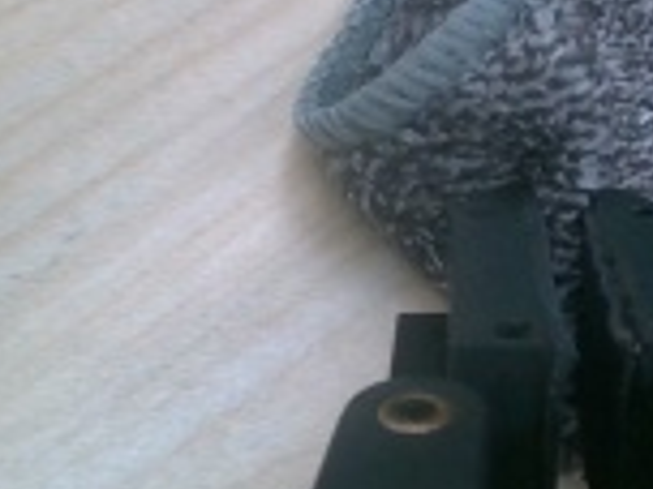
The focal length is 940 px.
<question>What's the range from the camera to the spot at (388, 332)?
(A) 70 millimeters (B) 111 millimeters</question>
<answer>B</answer>
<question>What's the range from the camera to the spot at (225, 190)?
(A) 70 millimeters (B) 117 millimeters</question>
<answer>B</answer>
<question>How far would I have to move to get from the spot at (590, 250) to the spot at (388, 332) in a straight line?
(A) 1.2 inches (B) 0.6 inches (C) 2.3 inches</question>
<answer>A</answer>
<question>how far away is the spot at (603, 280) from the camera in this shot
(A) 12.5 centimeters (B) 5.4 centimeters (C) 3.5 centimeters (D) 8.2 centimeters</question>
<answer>D</answer>
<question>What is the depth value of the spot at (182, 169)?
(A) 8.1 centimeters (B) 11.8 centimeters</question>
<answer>B</answer>
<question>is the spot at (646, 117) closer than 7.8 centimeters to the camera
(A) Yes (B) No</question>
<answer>B</answer>
